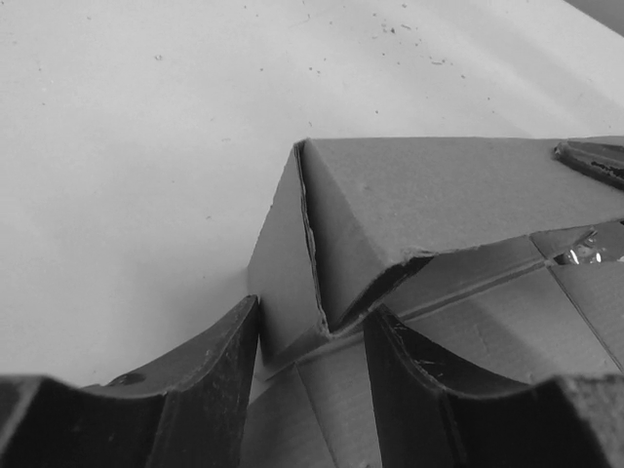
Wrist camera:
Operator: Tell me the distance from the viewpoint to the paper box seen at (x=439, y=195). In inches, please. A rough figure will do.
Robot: approx. 4 inches
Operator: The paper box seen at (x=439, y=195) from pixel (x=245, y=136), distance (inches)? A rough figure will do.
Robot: approx. 6 inches
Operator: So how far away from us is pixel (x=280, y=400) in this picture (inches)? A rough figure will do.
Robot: approx. 6 inches
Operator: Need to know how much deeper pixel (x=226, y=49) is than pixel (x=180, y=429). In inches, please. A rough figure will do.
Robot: approx. 7 inches
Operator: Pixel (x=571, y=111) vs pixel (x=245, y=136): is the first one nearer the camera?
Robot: no
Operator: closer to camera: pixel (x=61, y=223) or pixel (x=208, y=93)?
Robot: pixel (x=61, y=223)
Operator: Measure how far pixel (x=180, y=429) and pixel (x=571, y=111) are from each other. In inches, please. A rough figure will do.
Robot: approx. 15 inches
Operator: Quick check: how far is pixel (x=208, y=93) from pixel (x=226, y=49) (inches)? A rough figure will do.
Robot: approx. 2 inches
